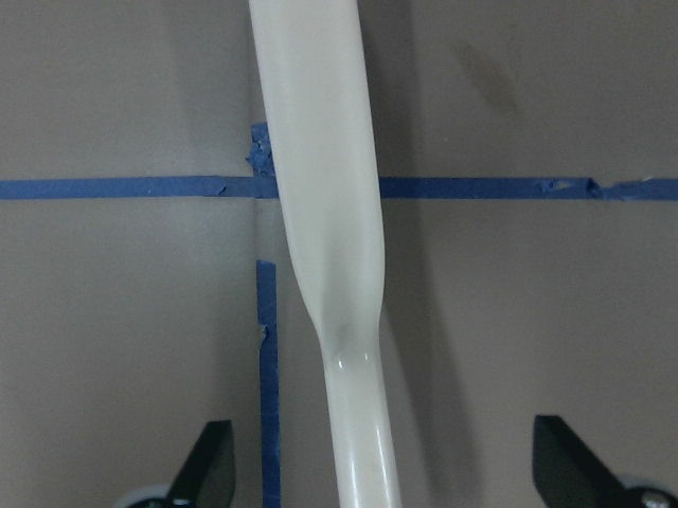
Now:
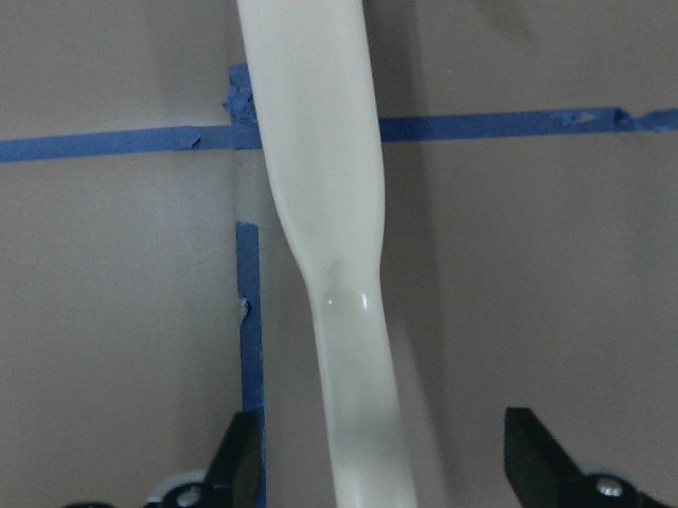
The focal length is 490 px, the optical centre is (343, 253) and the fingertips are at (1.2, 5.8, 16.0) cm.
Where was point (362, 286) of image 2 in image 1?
[365, 346]
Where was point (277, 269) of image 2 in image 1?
[291, 301]
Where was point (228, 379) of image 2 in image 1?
[248, 390]
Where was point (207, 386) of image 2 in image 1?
[230, 395]
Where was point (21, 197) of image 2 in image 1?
[67, 229]
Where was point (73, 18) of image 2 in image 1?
[111, 73]
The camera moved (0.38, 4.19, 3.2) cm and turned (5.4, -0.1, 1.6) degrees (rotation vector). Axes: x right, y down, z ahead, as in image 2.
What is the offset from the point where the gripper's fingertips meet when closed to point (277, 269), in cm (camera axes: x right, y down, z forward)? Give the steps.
In image 1: (291, 301)
Lens distortion: small
Corrected for the turn = (291, 301) rotated by (-5.4, 0.1, -1.6) degrees = (293, 350)
Disparity in y = 350 - 269 = 81 px
Pixels from centre = 350 - 253 = 97 px
Depth = (focal length · move down - pixels from centre · move ahead) / disparity = (490 · 4.19 - 97 · 3.2) / 81 = (2053.1 - 310.4) / 81 = 1742.7 / 81 = 21.5 cm
Right of the camera = (x - centre x) · depth / focal length = (277 - 343) · 21.5 / 490 = -2.9 cm
Down from the camera = (y - centre y) · depth / focal length = (269 - 253) · 21.5 / 490 = 0.7 cm
Offset = (right, down, depth) - fingertips = (-2.9, 0.7, 21.5) - (1.2, 5.8, 16.0) = (-4.1, -5.1, 5.5) cm
Between the fingers? no
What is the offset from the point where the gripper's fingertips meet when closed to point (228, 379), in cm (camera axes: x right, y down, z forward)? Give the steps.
In image 1: (248, 390)
Lens distortion: small
Corrected for the turn = (248, 390) rotated by (-5.4, 0.1, -1.6) degrees = (251, 444)
Disparity in y = 444 - 379 = 65 px
Pixels from centre = 444 - 253 = 191 px
Depth = (focal length · move down - pixels from centre · move ahead) / disparity = (490 · 4.19 - 191 · 3.2) / 65 = (2053.1 - 611.2) / 65 = 1441.9 / 65 = 22.2 cm
Right of the camera = (x - centre x) · depth / focal length = (228 - 343) · 22.2 / 490 = -5.2 cm
Down from the camera = (y - centre y) · depth / focal length = (379 - 253) · 22.2 / 490 = 5.7 cm
Offset = (right, down, depth) - fingertips = (-5.2, 5.7, 22.2) - (1.2, 5.8, 16.0) = (-6.4, -0.1, 6.2) cm
Between the fingers? no
